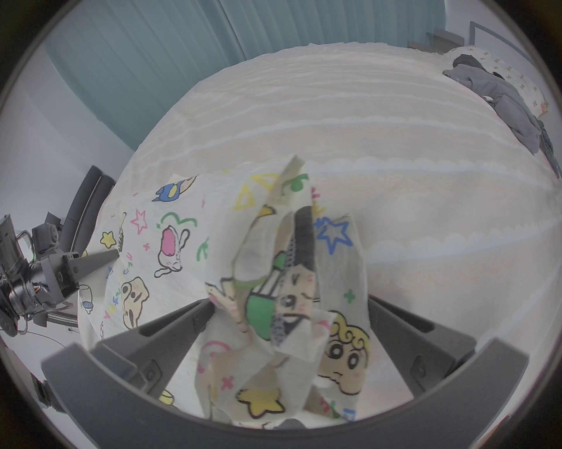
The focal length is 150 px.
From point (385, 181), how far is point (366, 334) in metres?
0.111

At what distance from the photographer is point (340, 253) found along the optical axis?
9.0 cm

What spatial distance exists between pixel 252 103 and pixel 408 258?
31.9 centimetres

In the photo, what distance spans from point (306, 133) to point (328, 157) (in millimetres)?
49

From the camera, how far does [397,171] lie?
106 millimetres

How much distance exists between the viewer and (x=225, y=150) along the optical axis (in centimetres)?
18.1

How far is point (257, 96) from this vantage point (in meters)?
0.240

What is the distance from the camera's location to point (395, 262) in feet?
0.270

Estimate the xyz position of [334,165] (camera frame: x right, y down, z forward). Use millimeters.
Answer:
(48, -53, 125)

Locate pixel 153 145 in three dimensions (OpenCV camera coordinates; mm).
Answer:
(-372, -232, 329)

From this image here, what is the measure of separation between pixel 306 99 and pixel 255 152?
131 mm

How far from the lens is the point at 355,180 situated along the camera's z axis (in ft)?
0.374

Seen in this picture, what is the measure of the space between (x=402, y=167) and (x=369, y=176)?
0.119 feet

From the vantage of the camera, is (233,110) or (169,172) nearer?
(169,172)

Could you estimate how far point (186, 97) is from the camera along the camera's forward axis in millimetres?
535

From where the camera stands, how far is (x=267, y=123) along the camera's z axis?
18.2 centimetres

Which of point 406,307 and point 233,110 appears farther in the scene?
point 233,110

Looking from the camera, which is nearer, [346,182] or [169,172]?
[346,182]

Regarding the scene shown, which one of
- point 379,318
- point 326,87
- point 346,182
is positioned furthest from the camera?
point 326,87

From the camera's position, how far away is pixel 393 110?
13.9 centimetres

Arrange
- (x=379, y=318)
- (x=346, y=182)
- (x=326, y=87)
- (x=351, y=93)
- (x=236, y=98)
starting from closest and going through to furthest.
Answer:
1. (x=379, y=318)
2. (x=346, y=182)
3. (x=351, y=93)
4. (x=326, y=87)
5. (x=236, y=98)

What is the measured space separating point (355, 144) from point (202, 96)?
0.589m

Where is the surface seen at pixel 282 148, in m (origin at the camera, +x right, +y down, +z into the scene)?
(0.002, -0.082, 0.152)
